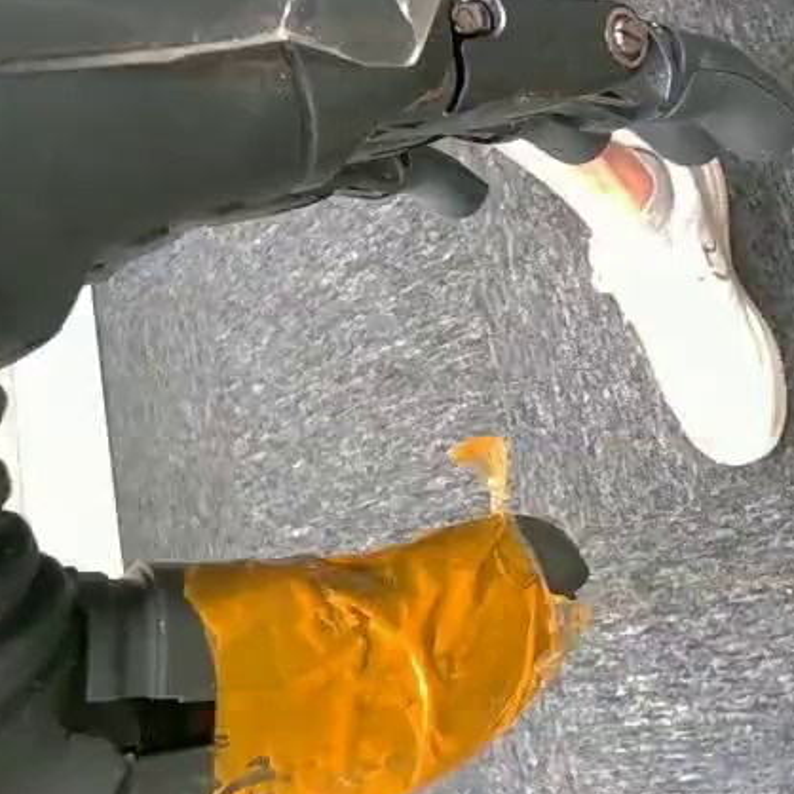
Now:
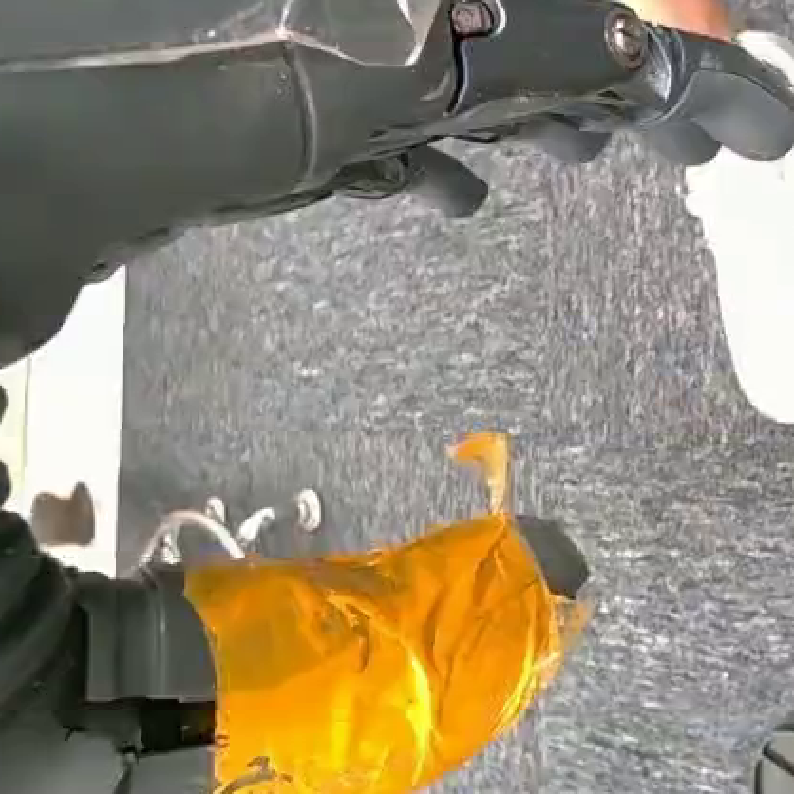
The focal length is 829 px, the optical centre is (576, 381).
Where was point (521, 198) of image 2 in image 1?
[460, 320]
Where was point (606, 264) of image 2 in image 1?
[549, 362]
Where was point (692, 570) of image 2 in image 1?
[693, 631]
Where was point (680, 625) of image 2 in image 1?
[695, 689]
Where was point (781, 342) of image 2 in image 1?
[715, 390]
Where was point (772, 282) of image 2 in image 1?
[691, 337]
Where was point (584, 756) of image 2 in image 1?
out of view
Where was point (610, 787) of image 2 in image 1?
out of view
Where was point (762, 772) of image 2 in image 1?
out of view
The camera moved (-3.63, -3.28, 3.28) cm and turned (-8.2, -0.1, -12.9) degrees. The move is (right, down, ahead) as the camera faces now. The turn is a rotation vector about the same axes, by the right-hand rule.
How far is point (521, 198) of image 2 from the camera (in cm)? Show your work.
Same point in image 1: (460, 320)
Lens distortion: small
Without the rotation = (460, 320) rotated by (8.2, 0.1, 12.9) degrees = (489, 175)
Disparity in x = 489 - 521 = -32 px
Pixels from centre = 489 - 576 = -87 px
Depth = (focal length × move right - pixels from centre × move ahead) / disparity = (829 × (-3.63) - (-87) × 3.28) / (-32) = (-3009.27 - (-285.36)) / (-32) = -2723.91 / (-32) = 85.1 cm
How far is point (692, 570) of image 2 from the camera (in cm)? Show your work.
Same point in image 1: (693, 631)
Lens distortion: small
Without the rotation = (693, 631) rotated by (8.2, 0.1, 12.9) degrees = (647, 526)
Disparity in x = 647 - 692 = -45 px
Pixels from centre = 647 - 576 = 71 px
Depth = (focal length × move right - pixels from centre × move ahead) / disparity = (829 × (-3.63) - 71 × 3.28) / (-45) = (-3009.27 - 232.88) / (-45) = -3242.15 / (-45) = 72.0 cm
